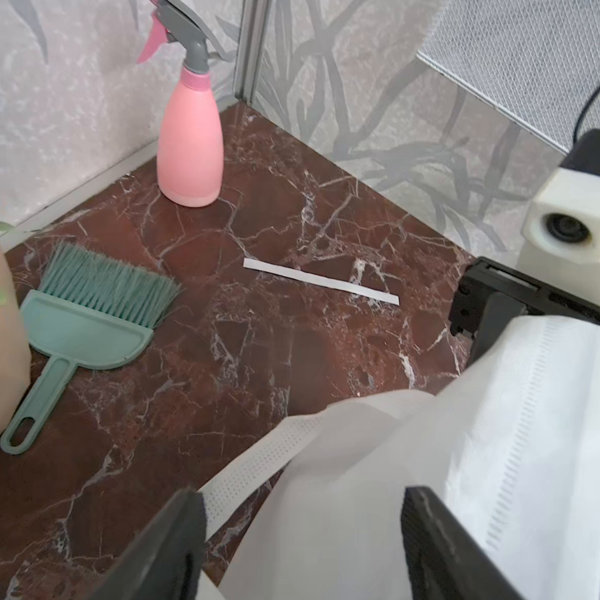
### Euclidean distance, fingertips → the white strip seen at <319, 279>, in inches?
15.6in

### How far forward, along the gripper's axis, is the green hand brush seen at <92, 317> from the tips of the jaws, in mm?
246mm

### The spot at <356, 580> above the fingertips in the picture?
no

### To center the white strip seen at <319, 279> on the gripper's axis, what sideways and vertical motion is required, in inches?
0.9in to the right and 3.7in down

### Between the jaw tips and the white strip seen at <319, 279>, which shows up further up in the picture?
the white strip seen at <319, 279>

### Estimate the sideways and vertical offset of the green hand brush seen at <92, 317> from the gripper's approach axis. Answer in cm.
21.2cm to the left and 7.7cm down

